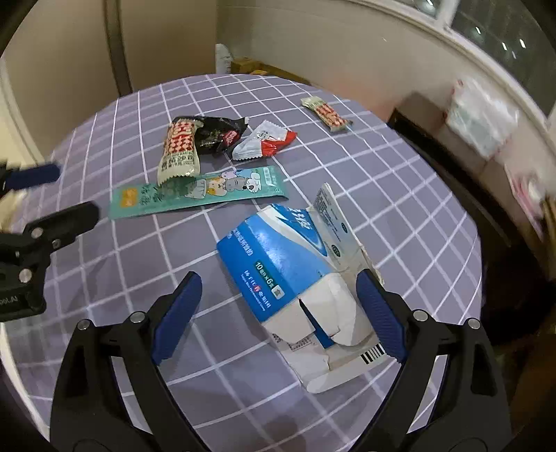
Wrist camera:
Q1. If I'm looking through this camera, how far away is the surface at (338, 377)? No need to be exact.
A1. ~82 millimetres

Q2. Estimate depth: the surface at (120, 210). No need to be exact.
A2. ~133 millimetres

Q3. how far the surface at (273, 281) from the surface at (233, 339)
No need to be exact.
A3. ~42 millimetres

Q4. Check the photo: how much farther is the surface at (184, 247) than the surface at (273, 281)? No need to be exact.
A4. ~26 millimetres

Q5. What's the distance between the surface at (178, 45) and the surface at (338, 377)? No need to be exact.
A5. ~1036 millimetres

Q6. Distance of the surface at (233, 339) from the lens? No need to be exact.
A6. ~103 millimetres

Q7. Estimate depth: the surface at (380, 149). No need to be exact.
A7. ~214 millimetres

